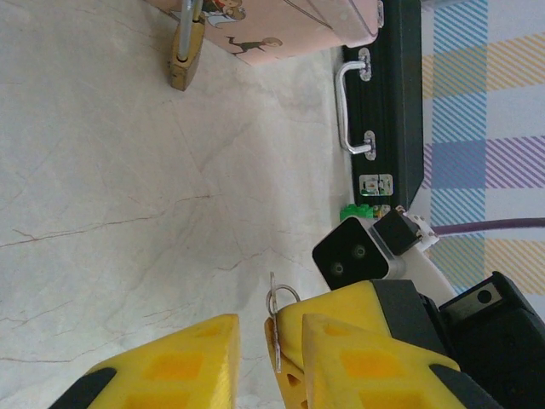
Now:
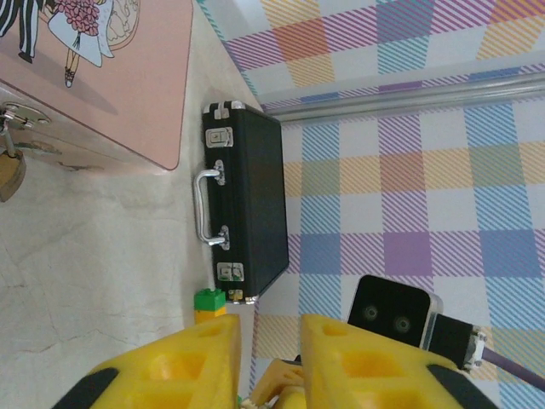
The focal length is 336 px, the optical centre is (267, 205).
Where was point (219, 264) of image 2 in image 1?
[362, 177]
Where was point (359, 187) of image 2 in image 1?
[515, 78]
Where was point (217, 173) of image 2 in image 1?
[363, 65]
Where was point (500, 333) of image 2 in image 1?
out of view
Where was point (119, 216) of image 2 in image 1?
[278, 117]
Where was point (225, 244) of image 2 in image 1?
[370, 153]
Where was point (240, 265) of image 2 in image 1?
[388, 176]
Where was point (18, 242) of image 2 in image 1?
[198, 144]
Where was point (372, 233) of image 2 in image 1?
[532, 136]
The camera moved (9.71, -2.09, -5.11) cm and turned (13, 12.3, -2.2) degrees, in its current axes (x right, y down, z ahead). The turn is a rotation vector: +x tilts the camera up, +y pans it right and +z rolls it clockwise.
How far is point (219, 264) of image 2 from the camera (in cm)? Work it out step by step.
Same point in image 1: (362, 177)
Lens distortion: small
Without the rotation = (362, 177) rotated by (-13, -12.3, 2.2) degrees = (287, 256)
Shift in x = 287 − 219 = 68 px
Pixels from centre = 287 − 267 = 20 px
Depth = (focal length × move right − pixels from centre × move ahead) ÷ shift = (336 × 9.71 − 20 × (-5.11)) ÷ 68 = (3262.56 − (-102.2)) ÷ 68 = 3364.76 ÷ 68 = 49.5 cm
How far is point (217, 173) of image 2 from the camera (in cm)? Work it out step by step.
Same point in image 1: (363, 65)
Lens distortion: small
Without the rotation = (363, 65) rotated by (-13, -12.3, 2.2) degrees = (288, 154)
Shift in x = 288 − 217 = 71 px
Pixels from centre = 288 − 267 = 21 px
Depth = (focal length × move right − pixels from centre × move ahead) ÷ shift = (336 × 9.71 − 21 × (-5.11)) ÷ 71 = (3262.56 − (-107.31)) ÷ 71 = 3369.87 ÷ 71 = 47.5 cm
